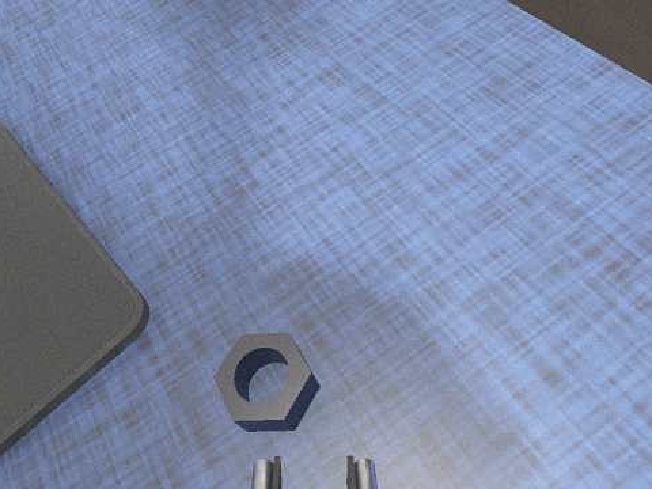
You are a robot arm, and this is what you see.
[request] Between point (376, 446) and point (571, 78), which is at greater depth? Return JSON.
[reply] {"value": "point (571, 78)"}
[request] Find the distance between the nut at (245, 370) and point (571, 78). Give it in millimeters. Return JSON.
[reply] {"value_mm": 163}
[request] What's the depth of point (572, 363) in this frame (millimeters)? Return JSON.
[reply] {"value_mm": 154}
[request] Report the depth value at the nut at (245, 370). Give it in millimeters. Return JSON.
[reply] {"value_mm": 164}
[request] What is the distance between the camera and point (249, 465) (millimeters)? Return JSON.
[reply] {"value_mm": 156}
